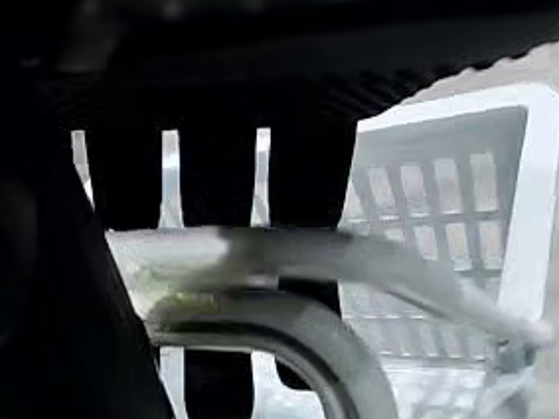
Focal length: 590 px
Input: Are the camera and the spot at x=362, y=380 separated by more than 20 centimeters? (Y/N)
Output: N.
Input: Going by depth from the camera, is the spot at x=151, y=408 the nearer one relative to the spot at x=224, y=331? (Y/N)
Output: Y.
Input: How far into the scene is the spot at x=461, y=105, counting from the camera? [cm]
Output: Approximately 30.3 centimeters.
